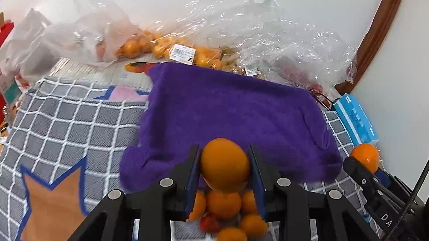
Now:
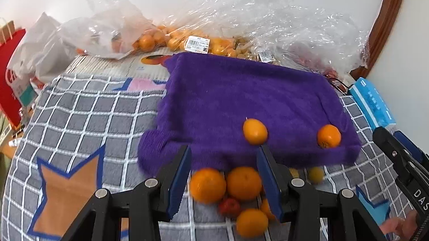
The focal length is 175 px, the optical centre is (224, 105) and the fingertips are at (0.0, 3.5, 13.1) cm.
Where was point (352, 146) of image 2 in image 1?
[332, 164]
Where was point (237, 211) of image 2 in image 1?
[216, 228]
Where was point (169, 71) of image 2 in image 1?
[152, 80]
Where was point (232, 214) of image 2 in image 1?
[212, 231]
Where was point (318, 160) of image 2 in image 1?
[300, 177]
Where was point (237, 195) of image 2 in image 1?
[216, 214]
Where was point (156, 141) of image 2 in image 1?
[137, 156]
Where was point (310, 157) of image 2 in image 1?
[292, 173]
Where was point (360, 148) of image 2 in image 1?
[340, 166]
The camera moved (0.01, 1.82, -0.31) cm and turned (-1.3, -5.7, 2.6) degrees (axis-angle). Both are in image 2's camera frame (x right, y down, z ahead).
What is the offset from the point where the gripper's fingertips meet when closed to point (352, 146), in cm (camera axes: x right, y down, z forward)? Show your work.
Same point in image 1: (332, 164)
Lens distortion: too large to triangulate
Depth by eye ≈ 23.2 cm
Right of the camera ≈ 21.6 cm
Down from the camera ≈ 7.0 cm
From the fingertips = (right, down, depth) - fingertips = (21.6, 7.0, 23.2) - (0.0, 3.5, 13.1) = (21.6, 3.5, 10.1) cm
Would closing now pinch that exact spot? no
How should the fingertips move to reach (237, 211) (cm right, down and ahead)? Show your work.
Same point in image 1: (216, 228)
Lens distortion: too large to triangulate
Depth by eye ≈ 16.3 cm
Right of the camera ≈ 1.4 cm
Down from the camera ≈ 11.4 cm
From the fingertips = (right, down, depth) - fingertips = (1.4, 11.4, 16.3) - (0.0, 3.5, 13.1) = (1.4, 7.9, 3.2) cm
Would closing now pinch that exact spot? no
